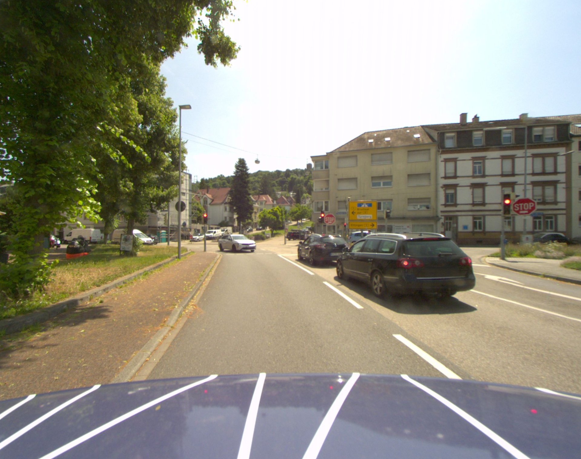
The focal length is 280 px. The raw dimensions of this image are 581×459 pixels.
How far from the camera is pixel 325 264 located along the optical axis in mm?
14291

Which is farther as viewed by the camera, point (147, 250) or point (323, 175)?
point (323, 175)

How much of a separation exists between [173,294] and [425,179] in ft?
117

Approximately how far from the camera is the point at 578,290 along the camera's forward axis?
28.0 feet

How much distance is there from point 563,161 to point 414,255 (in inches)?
1587

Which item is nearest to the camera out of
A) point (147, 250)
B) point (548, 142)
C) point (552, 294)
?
point (552, 294)

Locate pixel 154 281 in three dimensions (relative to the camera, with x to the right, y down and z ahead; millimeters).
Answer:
(-4423, 1694, 8453)

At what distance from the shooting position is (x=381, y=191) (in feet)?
120

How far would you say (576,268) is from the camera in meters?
10.9

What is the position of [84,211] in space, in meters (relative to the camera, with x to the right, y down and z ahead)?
(-4.63, -0.40, 5.72)

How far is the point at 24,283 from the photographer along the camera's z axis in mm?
4730

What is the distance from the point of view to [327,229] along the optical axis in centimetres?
3768

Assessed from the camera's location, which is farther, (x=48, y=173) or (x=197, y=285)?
(x=197, y=285)

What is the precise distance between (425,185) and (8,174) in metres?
37.6

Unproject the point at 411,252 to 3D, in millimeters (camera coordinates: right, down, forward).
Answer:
(2421, 491, 5923)

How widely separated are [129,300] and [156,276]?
11.7 feet

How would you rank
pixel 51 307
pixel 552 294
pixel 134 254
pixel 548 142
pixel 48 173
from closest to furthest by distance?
pixel 51 307, pixel 48 173, pixel 552 294, pixel 134 254, pixel 548 142

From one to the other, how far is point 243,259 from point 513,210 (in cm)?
1444

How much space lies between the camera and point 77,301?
5349 mm

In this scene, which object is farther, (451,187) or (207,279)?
(451,187)

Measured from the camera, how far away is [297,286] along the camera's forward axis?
852cm

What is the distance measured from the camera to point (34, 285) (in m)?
4.88

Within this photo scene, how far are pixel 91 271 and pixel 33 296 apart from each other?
16.6 ft
